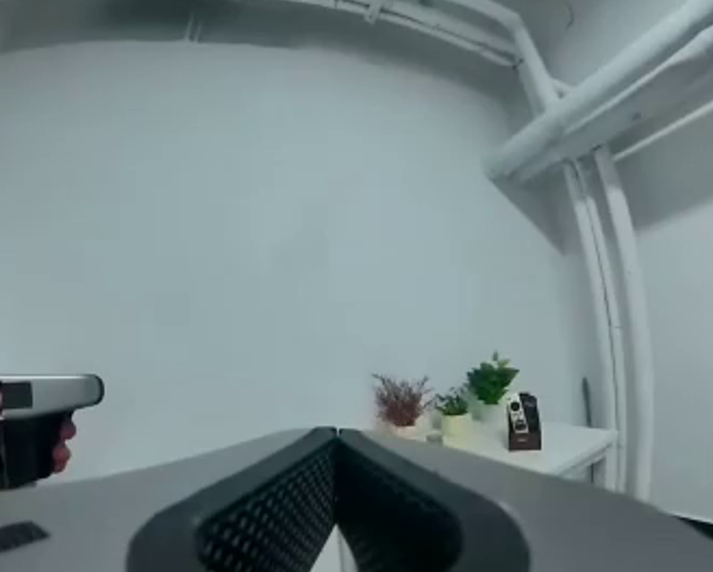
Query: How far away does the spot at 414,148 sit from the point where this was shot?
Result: 5 ft
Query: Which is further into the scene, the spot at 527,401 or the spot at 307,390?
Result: The spot at 307,390
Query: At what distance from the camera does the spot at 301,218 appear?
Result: 4 ft
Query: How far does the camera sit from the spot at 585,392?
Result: 6 ft
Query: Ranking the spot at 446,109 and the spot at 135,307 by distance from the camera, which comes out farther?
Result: The spot at 446,109
